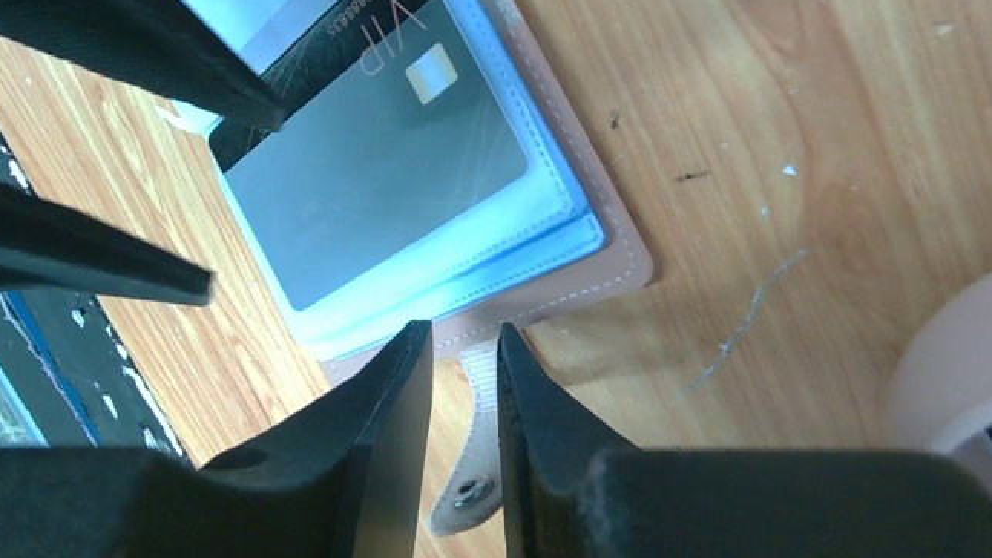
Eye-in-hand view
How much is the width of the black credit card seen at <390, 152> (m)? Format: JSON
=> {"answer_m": 0.052}
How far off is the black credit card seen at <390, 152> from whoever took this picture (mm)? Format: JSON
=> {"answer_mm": 148}
